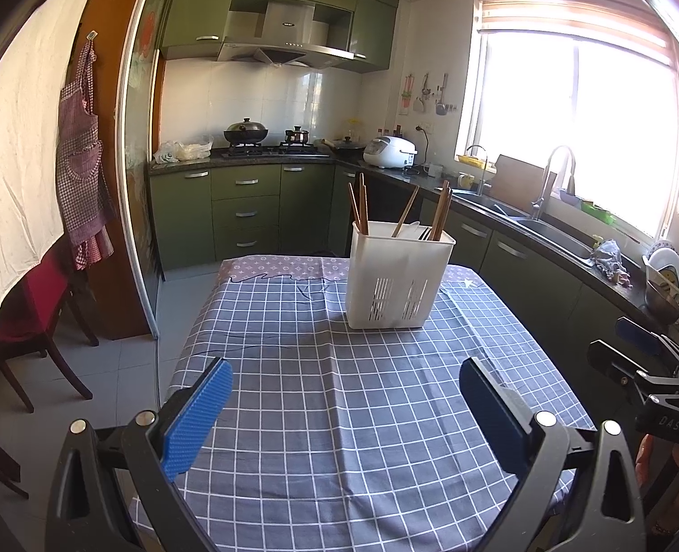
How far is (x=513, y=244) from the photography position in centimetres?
85.0

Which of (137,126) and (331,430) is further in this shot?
(137,126)

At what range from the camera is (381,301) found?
401 mm

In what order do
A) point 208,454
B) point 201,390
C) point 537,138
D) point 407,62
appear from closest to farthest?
point 201,390 < point 208,454 < point 537,138 < point 407,62

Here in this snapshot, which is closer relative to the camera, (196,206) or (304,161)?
(196,206)

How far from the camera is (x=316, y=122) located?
2128 millimetres

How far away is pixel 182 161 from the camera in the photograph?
1.504 m

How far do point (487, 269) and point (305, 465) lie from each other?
98.8cm

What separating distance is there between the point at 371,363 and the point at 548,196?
1346mm

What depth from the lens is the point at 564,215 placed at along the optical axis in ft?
3.400

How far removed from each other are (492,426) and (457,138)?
1892 mm

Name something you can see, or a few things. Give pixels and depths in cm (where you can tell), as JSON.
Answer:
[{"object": "red-seated chair", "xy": [33, 314]}, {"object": "rice cooker", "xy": [390, 152], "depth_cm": 155.2}, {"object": "white slotted utensil holder", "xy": [399, 282], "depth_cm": 38.7}, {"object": "checked tablecloth", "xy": [339, 417], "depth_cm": 28.2}]

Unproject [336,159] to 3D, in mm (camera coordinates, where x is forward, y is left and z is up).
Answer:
(1831, 23, 824)

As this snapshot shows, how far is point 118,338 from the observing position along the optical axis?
1.136m

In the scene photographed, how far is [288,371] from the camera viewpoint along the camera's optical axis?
1.113 feet

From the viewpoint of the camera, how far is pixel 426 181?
140.7 centimetres

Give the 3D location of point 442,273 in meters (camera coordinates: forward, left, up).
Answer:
(0.388, -0.151, 0.004)

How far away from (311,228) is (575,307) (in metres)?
1.777
